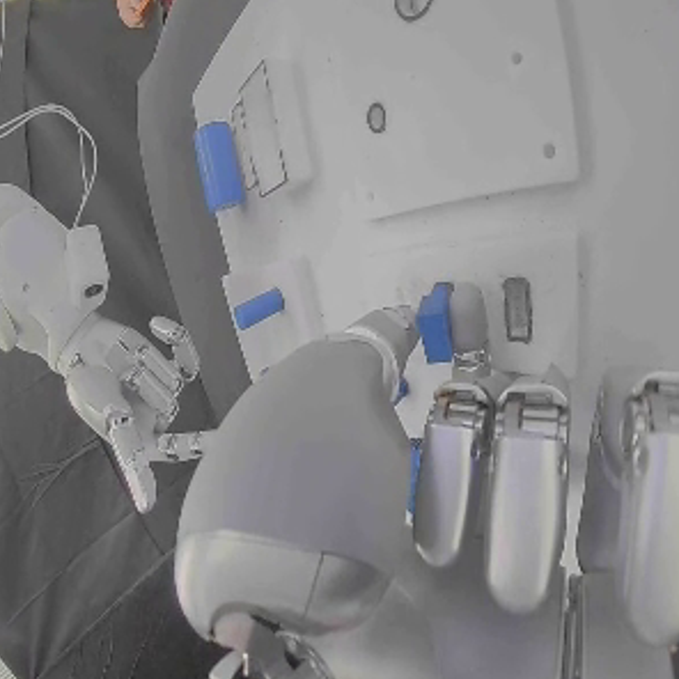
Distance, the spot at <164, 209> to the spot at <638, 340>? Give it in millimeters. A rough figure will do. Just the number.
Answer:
684
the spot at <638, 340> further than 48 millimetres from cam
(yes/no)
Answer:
Yes
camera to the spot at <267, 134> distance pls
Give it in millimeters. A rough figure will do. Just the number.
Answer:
190
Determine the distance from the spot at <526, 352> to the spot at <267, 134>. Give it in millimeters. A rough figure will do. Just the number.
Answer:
187
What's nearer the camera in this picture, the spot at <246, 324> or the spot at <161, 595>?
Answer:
spot at <246, 324>
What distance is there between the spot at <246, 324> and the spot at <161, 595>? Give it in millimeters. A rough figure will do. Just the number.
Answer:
1276
